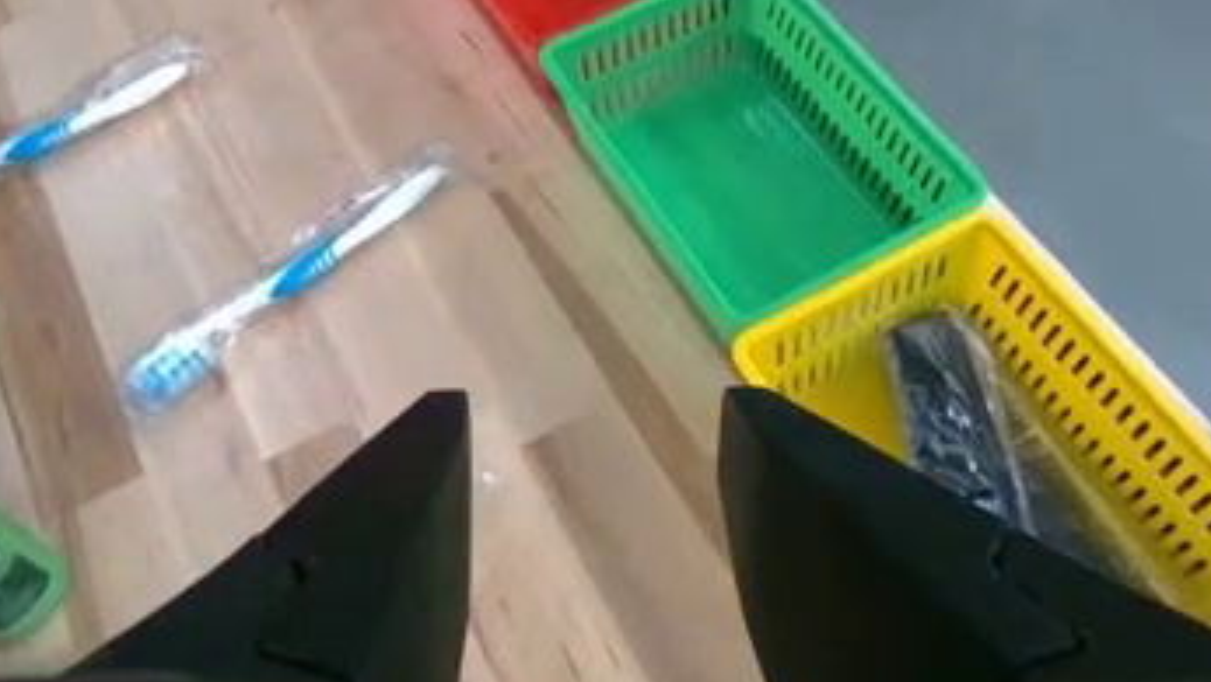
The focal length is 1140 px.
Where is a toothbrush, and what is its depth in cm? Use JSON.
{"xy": [169, 372], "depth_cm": 46.1}
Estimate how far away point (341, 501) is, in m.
0.079
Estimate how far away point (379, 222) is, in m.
0.497
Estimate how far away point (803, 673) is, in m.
0.086
